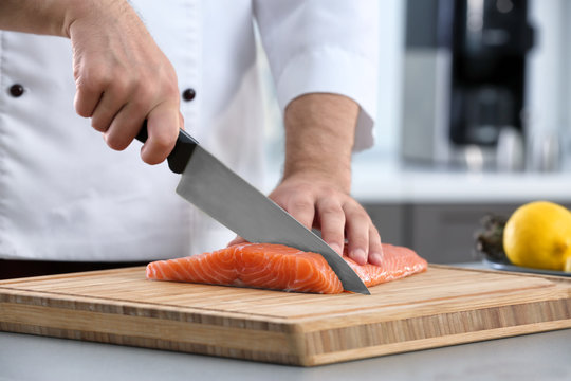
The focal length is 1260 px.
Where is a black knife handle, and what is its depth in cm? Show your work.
Pixel: (177, 151)
Edge pixels: (141, 130), (189, 157)
Size in the image = √((189 - 141)² + (157 - 130)²) = 55 px
Real size ≈ 5.3 cm
Distance from the camera = focal length · real size / size in the image = 1260 · 5.3 / 55 = 121.4 cm
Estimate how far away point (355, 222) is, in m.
1.320
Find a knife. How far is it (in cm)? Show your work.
Pixel: (244, 206)
Edge pixels: (139, 132), (369, 293)
Size in the image = √((369 - 139)² + (293 - 132)²) = 281 px
Real size ≈ 27.7 cm
Distance from the camera = focal length · real size / size in the image = 1260 · 27.7 / 281 = 124.2 cm
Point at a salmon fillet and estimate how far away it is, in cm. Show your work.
Pixel: (280, 269)
Edge pixels: (147, 269), (426, 267)
Size in the image = √((426 - 147)² + (269 - 267)²) = 279 px
Real size ≈ 26.8 cm
Distance from the camera = focal length · real size / size in the image = 1260 · 26.8 / 279 = 121.0 cm
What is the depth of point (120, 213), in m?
1.426
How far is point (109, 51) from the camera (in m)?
1.145
